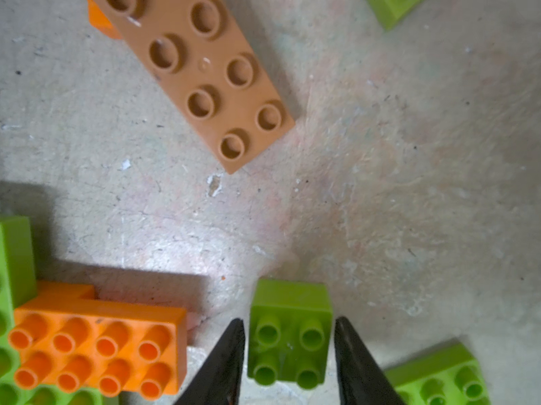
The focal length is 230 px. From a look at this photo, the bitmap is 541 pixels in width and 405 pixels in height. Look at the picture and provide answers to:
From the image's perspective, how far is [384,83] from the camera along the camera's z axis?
0.087 meters

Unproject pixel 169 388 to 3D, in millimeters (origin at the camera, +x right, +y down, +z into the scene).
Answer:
(-41, 71, 97)

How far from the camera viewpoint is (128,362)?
0.097 metres

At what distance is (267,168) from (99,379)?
101 mm

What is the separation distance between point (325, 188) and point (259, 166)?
0.097 feet

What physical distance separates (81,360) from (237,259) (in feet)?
0.231

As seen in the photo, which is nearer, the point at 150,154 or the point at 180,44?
the point at 180,44

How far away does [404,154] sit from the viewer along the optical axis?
3.58 inches

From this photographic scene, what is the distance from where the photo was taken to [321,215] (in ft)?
0.323

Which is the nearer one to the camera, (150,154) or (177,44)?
(177,44)

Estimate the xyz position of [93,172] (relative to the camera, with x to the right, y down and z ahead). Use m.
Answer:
(-0.075, -0.012, 0.104)

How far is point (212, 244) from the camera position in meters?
0.105

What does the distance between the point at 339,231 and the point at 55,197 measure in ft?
0.412

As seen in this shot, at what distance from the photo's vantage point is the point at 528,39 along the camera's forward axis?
80mm

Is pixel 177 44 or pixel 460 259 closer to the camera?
pixel 177 44

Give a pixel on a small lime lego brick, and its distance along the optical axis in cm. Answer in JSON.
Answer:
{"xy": [289, 350], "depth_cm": 8.7}

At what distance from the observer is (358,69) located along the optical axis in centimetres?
8.7

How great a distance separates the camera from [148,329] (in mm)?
93
